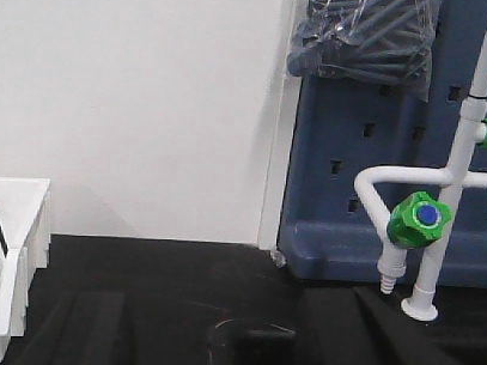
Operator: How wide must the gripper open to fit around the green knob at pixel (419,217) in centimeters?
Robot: About 4.2 centimetres across.
